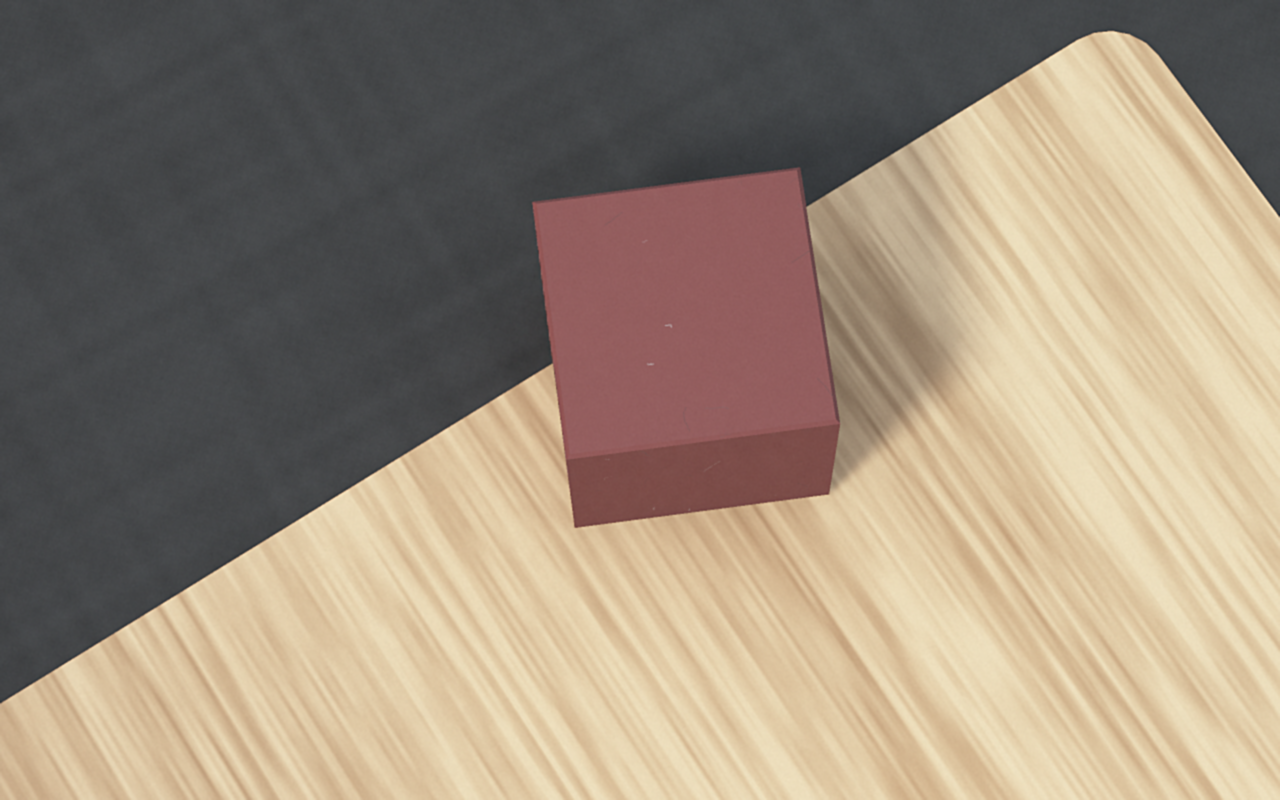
How far into the scene is the block located at 688,347, counting from the camera? Use cm. Round it. Spell it out.

fifty-one centimetres

Range to the surface at 204,718? Use cm. Round it. Spell it out.

fifty-three centimetres

Camera-to-surface at 789,222 range? Use cm. Round it. Spell it out.

fifty-one centimetres

